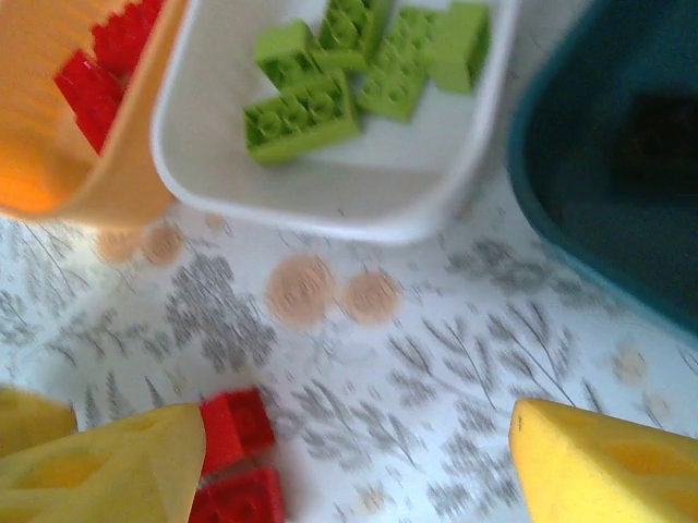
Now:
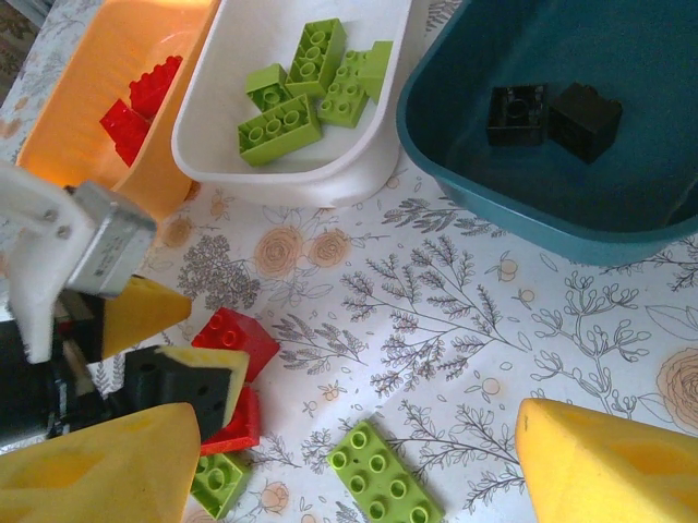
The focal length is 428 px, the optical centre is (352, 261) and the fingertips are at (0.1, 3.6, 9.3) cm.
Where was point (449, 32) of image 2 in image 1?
[604, 8]
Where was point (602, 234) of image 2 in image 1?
out of view
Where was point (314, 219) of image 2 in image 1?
[349, 250]
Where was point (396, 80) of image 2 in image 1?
[504, 82]
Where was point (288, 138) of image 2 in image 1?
[315, 137]
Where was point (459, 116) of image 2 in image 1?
[574, 128]
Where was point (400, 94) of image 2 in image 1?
[518, 112]
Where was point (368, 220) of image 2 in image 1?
[425, 263]
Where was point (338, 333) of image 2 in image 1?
[383, 419]
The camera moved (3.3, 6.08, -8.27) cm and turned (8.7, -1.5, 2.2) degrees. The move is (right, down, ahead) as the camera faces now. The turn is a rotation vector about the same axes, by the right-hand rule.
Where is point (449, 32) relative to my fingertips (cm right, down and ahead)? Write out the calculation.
Match in image 1: (604, 8)
Lens distortion: small
Corrected for the turn = (604, 8) rotated by (-8.7, 1.5, -2.2) degrees = (592, 77)
Disparity in x = 592 - 449 = 143 px
Pixels from centre = 592 - 352 = 240 px
Depth = (focal length * move right - pixels from centre * move ahead) / disparity = (428 * 3.3 - 240 * (-8.27)) / 143 = (1412.4 - (-1984.8)) / 143 = 3397.2 / 143 = 23.8 cm
Right of the camera ≈ 5.5 cm
Down from the camera ≈ -13.0 cm
Offset = (right, down, depth) - fingertips = (5.5, -13.0, 23.8) - (0.1, 3.6, 9.3) = (5.4, -16.6, 14.5) cm
Between the fingers? no
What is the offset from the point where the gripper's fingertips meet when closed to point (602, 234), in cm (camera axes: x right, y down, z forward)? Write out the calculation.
Match in image 1: out of view, so can't triangulate
Depth by eye ≈ 17.5 cm
Right of the camera ≈ 10.4 cm
Down from the camera ≈ -1.1 cm
Offset = (right, down, depth) - fingertips = (10.4, -1.1, 17.5) - (0.1, 3.6, 9.3) = (10.3, -4.7, 8.2) cm
Between the fingers? no
